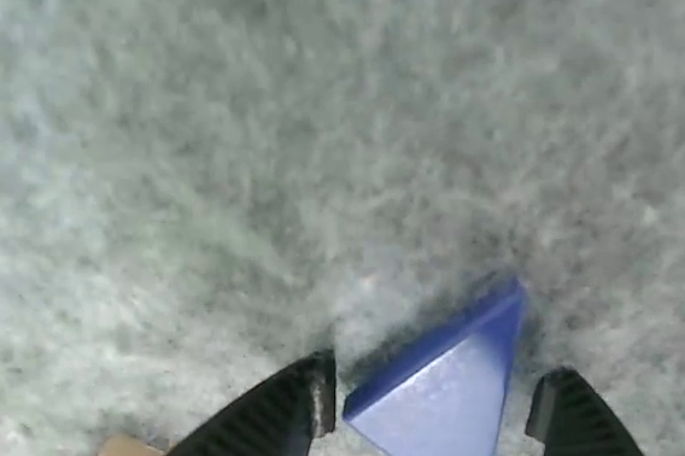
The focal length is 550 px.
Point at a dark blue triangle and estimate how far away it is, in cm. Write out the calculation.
Pixel: (452, 428)
Edge pixels: (371, 375), (504, 401)
Size in the image = √((504 - 371)² + (401 - 375)²) = 136 px
Actual size ≈ 2.9 cm
Distance = focal length · actual size / size in the image = 550 · 2.9 / 136 = 11.7 cm
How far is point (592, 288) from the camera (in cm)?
11.0
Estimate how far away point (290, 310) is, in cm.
11.6
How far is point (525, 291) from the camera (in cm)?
11.1
